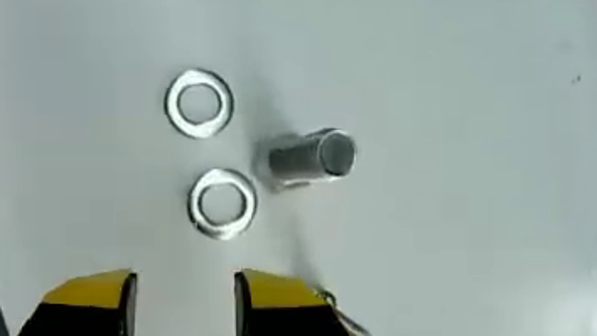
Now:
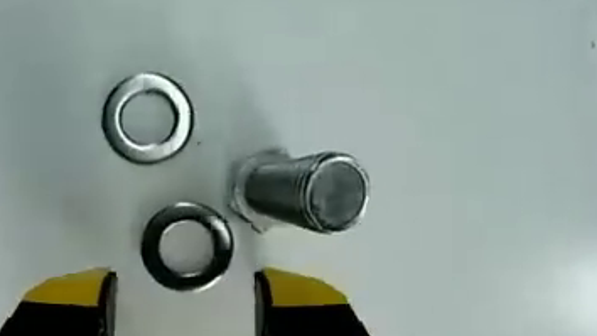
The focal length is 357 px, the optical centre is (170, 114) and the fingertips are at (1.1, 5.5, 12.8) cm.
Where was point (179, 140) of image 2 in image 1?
[221, 122]
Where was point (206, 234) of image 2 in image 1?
[237, 193]
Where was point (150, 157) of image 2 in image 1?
[198, 134]
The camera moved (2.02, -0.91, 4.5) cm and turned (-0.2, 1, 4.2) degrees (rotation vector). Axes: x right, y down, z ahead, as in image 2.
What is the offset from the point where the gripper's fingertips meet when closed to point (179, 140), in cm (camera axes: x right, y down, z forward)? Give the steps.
Match in image 1: (221, 122)
Lens distortion: small
Corrected for the turn = (221, 122) rotated by (0.2, -1, -4.2) degrees = (215, 117)
Parallax in x = 215 - 179 = 36 px
Pixels from centre = 215 - 170 = 45 px
Depth = (focal length * move right - pixels from centre * move ahead) / parallax = (357 * 2.02 - 45 * 4.5) / 36 = (721.14 - 202.5) / 36 = 518.64 / 36 = 14.4 cm
Right of the camera = (x - centre x) * depth / focal length = (179 - 170) * 14.4 / 357 = 0.4 cm
Down from the camera = (y - centre y) * depth / focal length = (140 - 114) * 14.4 / 357 = 1.0 cm
From the fingertips = (right, down, depth) - fingertips = (0.4, 1.0, 14.4) - (1.1, 5.5, 12.8) = (-0.7, -4.5, 1.6) cm
Would the fingertips close on that exact spot? no
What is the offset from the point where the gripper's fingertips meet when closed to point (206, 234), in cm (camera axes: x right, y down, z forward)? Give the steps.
Match in image 1: (237, 193)
Lens distortion: small
Corrected for the turn = (237, 193) rotated by (0.2, -1, -4.2) degrees = (236, 187)
Parallax in y = 187 - 234 = -47 px
Pixels from centre = 187 - 114 = 73 px
Depth = (focal length * move down - pixels from centre * move ahead) / parallax = (357 * (-0.91) - 73 * 4.5) / (-47) = (-324.87 - 328.5) / (-47) = -653.37 / (-47) = 13.9 cm
Right of the camera ~ 1.4 cm
Down from the camera ~ 4.9 cm
From the fingertips = (right, down, depth) - fingertips = (1.4, 4.9, 13.9) - (1.1, 5.5, 12.8) = (0.3, -0.6, 1.1) cm
Would the fingertips close on that exact spot? maybe
